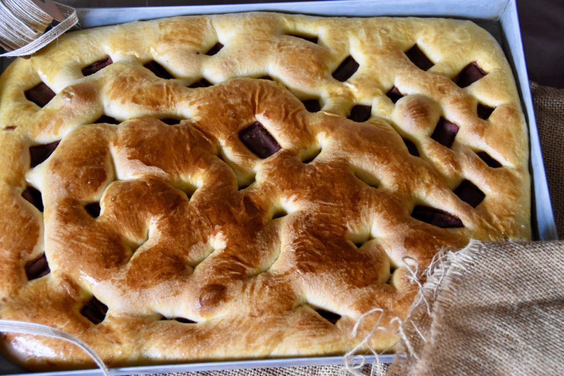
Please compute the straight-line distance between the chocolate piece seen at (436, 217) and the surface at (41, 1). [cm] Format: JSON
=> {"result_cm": 30.2}
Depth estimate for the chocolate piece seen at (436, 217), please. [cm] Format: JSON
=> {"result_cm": 50.0}
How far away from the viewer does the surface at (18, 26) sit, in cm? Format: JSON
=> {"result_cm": 52.3}
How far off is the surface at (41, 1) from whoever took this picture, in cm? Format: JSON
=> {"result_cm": 53.2}
